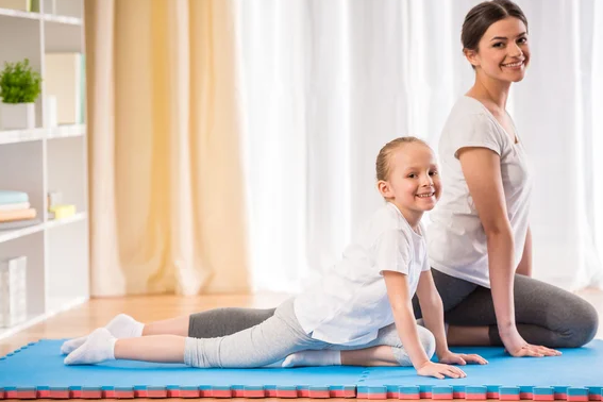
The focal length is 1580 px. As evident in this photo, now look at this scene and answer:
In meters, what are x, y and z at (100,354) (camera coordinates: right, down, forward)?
(-0.53, 0.41, 4.19)

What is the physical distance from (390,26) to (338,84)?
0.32 meters

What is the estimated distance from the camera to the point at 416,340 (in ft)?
12.6

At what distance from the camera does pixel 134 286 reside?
21.7 feet

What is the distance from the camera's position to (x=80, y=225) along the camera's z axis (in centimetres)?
639

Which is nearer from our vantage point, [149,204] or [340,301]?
[340,301]

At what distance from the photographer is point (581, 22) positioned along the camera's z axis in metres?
6.36

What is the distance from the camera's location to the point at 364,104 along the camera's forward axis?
650cm

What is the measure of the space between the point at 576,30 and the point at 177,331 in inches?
105

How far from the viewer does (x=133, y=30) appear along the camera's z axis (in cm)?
655

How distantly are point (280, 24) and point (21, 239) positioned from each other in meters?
1.52

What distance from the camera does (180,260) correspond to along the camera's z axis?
6.56 m

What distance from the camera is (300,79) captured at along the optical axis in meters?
6.56

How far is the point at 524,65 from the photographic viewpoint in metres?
4.29

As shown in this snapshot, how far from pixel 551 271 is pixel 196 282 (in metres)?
1.47

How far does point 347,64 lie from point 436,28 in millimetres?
396

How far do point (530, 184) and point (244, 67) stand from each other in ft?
7.97

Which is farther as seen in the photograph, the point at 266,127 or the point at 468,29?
the point at 266,127

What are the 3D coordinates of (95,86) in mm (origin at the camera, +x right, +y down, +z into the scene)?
(-844, -468, 6458)

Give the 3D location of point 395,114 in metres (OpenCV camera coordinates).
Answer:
(0.38, -0.36, 6.48)

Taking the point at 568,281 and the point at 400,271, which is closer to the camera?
the point at 400,271
